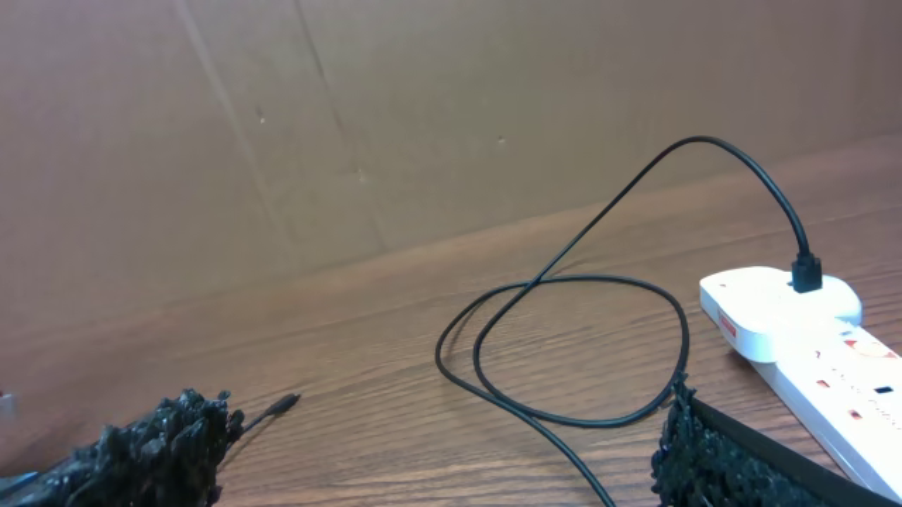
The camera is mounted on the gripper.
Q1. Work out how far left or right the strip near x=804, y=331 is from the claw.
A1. 8.1 in to the right.

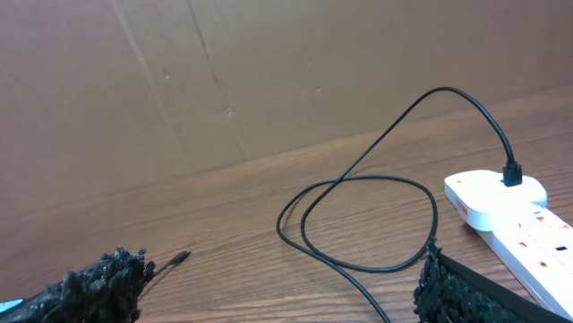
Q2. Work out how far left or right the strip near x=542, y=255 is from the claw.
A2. 8.5 in to the right.

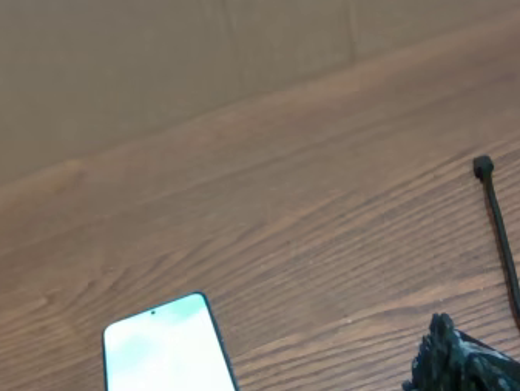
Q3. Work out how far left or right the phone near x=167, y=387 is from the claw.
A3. 0.5 in to the left.

